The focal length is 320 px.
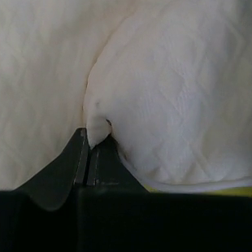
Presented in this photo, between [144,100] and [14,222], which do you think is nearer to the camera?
[14,222]

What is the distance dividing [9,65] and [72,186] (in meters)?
0.11

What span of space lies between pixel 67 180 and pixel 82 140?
4.0 centimetres

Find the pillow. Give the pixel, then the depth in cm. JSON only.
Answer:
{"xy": [7, 26], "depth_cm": 17.1}

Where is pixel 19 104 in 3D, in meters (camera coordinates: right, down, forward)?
(-0.059, -0.012, 0.173)

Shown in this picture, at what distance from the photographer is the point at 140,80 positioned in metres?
0.13

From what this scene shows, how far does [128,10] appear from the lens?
16.8 centimetres

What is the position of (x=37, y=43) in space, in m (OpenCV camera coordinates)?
(-0.049, -0.046, 0.172)

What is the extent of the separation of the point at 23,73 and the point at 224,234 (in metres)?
0.16

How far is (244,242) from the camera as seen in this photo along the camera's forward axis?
32 millimetres

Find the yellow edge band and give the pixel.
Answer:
(227, 190)

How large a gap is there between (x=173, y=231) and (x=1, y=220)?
0.71 inches

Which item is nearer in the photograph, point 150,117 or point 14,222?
point 14,222

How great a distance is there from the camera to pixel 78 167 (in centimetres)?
9.7

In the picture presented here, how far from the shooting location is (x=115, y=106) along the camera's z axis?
12.9 cm

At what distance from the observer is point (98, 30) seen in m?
0.17

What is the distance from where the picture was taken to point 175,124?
12.8cm

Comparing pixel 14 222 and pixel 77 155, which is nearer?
pixel 14 222

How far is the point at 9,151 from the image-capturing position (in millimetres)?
173
